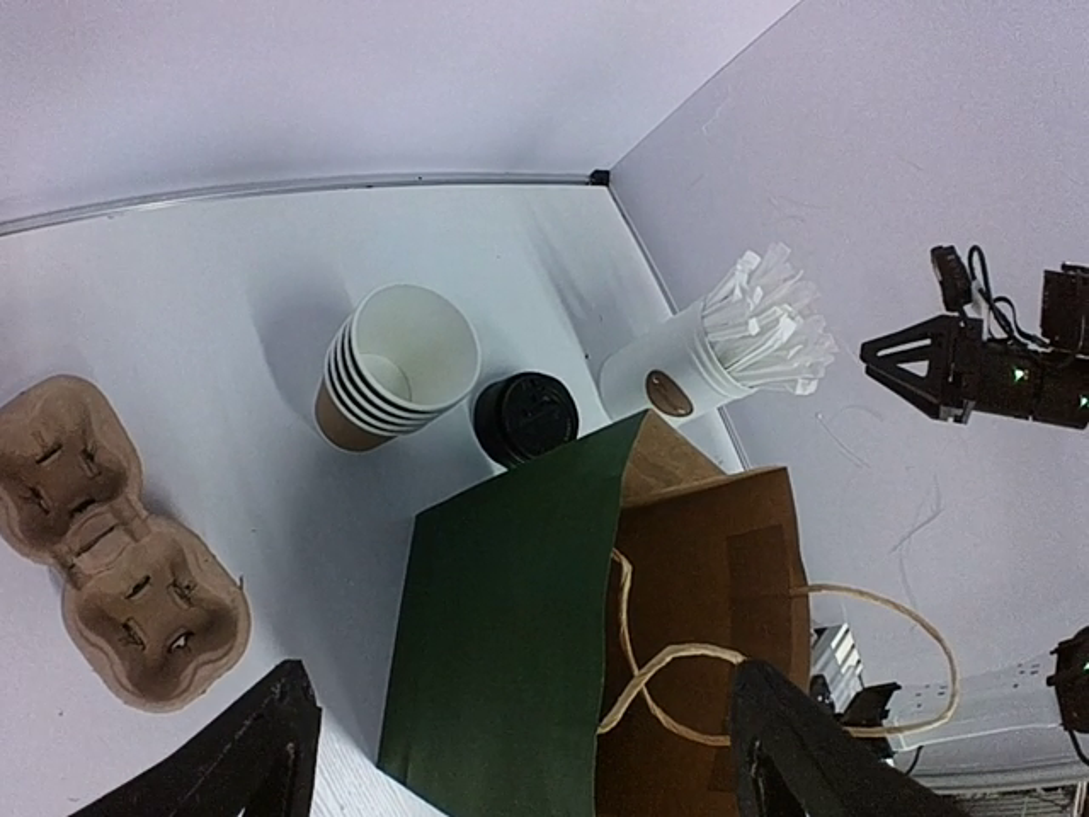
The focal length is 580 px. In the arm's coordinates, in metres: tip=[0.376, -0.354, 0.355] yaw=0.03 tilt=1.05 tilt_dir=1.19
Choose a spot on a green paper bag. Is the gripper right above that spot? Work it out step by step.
Green paper bag: pixel (507, 659)
Going straight down, the gripper lands at: (249, 660)
Error right in the picture ≈ 0.093 m
Error up in the picture ≈ 0.012 m
Picture right, in the arm's axes = (cos(yaw), sin(yaw)) = (cos(0.03), sin(0.03)) = (1.000, 0.030)
Picture up, in the arm's axes = (-sin(yaw), cos(yaw)) = (-0.030, 1.000)
Move = error right · picture right + error up · picture up = 0.093 · (1.000, 0.030) + 0.012 · (-0.030, 1.000) = (0.093, 0.015) m
Target = tip + move = (0.376, -0.354) + (0.093, 0.015) = (0.469, -0.339) m
Length of the move = √(0.093² + 0.015²) = 0.094 m
Lined up (within 0.02 m)? 0.094 ≥ 0.02, so no
